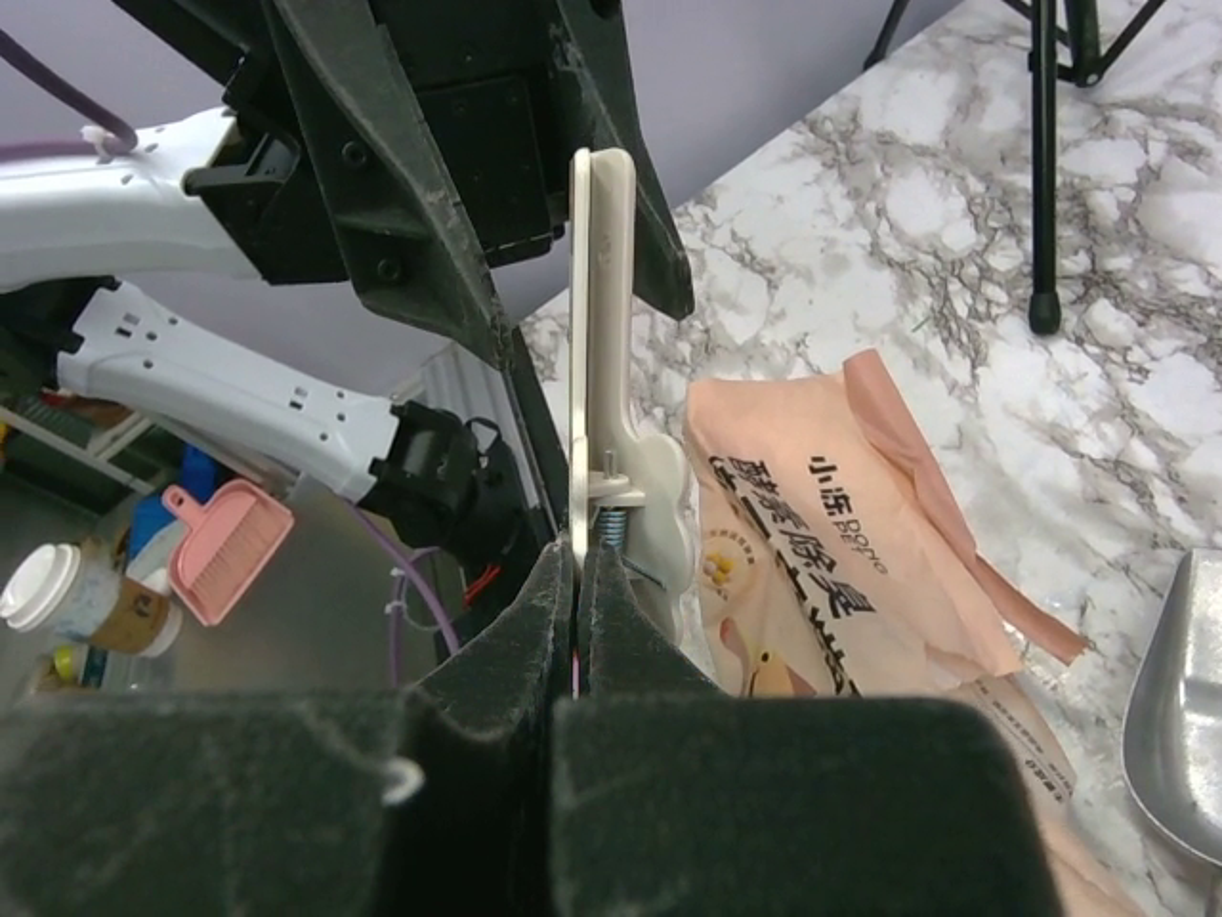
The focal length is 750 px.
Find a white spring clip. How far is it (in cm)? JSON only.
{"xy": [594, 325], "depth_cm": 15.4}
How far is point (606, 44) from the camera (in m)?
0.181
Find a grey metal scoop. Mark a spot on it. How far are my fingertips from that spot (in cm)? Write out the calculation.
Where the fingertips would meet: at (585, 561), depth ≈ 14.9 cm
Grey metal scoop: at (1175, 734), depth ≈ 34.0 cm
Forward = object depth - fingertip depth = 34.0 - 14.9 = 19.1 cm
Right of the fingertips ≈ 26.3 cm
Down from the fingertips ≈ 10.5 cm
Total distance = √(forward² + right² + down²) = √(19.1² + 26.3² + 10.5²) = 34.2 cm
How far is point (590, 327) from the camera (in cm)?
15.4
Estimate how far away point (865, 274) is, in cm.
58.0
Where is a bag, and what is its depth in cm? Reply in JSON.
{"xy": [841, 554], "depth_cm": 31.9}
